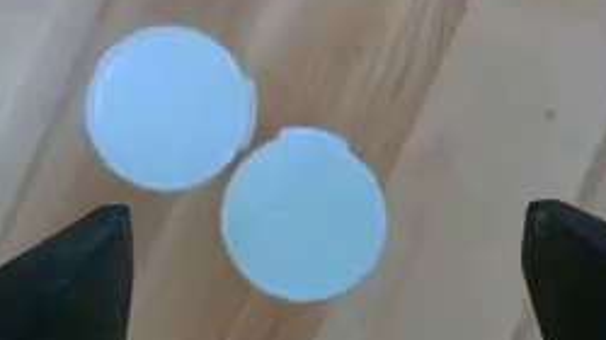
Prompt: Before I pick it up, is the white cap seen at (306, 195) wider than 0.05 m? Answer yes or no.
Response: No

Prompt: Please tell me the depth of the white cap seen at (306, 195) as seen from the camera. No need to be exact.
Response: 13 cm

